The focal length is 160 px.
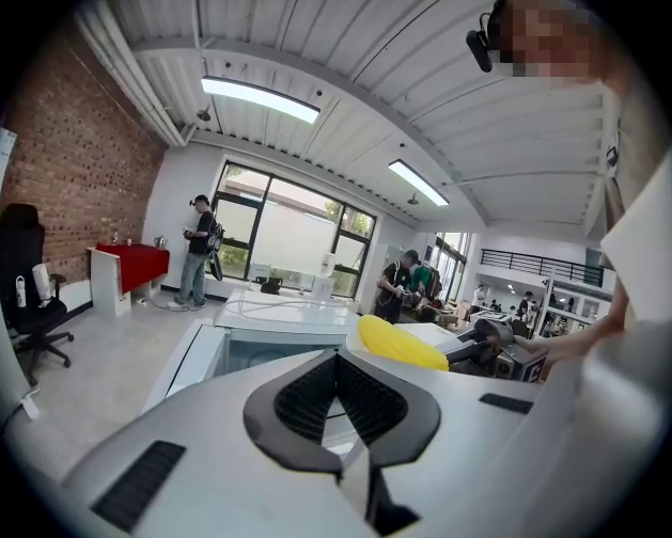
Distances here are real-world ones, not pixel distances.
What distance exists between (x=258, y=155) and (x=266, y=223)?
4.257 ft

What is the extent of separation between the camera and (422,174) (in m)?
2.162

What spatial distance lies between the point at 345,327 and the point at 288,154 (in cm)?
325.1

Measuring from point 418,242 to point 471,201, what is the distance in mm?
2347

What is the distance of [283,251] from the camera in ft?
10.564

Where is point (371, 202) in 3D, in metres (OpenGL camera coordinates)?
(0.783, 1.486, -3.395)

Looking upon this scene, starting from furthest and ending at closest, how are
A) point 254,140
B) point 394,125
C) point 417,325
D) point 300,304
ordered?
1. point 254,140
2. point 417,325
3. point 394,125
4. point 300,304

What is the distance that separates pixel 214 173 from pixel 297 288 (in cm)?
279.6

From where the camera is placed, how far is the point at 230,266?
2836 millimetres

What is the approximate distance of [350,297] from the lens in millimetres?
4112

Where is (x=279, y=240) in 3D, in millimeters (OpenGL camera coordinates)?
(-1150, 578, -3150)

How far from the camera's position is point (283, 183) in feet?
9.802

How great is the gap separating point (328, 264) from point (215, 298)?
87.71 inches

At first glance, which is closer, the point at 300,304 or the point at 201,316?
the point at 300,304

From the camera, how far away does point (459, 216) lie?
2924 mm

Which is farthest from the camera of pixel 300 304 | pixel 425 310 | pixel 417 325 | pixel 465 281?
pixel 465 281

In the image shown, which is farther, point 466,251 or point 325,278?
point 466,251

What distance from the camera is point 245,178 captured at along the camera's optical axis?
2.693 meters

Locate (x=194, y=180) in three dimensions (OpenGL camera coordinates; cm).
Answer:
(-246.2, 155.6, -207.2)

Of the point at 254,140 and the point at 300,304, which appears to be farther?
the point at 254,140

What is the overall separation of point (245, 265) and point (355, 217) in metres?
2.657

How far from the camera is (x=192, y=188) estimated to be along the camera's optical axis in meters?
2.083

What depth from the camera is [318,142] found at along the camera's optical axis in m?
2.093
